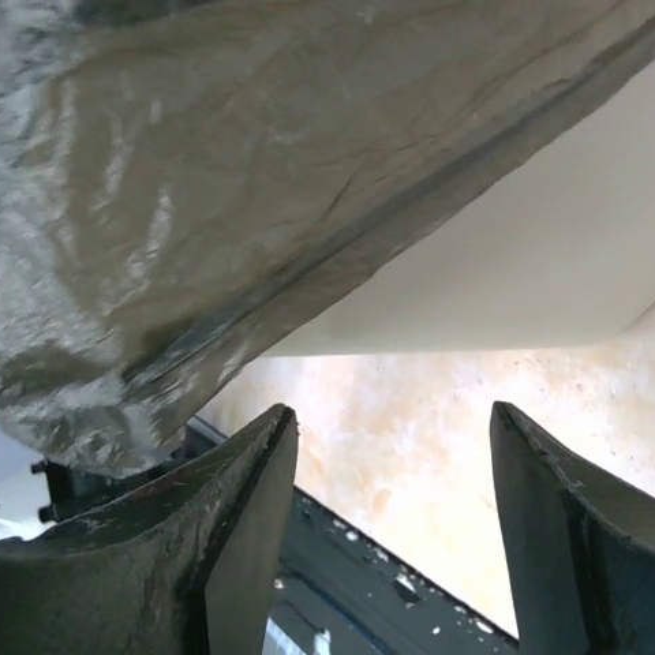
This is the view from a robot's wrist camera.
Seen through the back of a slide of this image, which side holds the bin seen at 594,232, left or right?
Left.
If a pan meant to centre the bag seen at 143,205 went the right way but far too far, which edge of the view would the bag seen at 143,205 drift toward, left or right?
Right.
